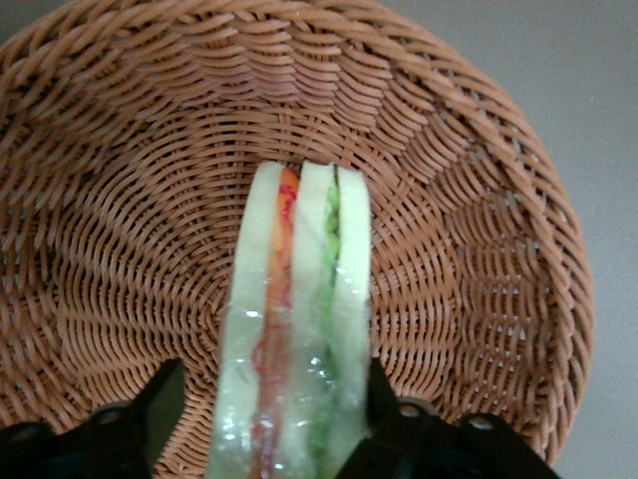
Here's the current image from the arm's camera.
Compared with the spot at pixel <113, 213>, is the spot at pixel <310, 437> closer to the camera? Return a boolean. True
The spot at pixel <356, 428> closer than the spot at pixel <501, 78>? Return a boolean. True
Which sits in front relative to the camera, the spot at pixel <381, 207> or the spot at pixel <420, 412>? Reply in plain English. The nearer one is the spot at pixel <420, 412>.
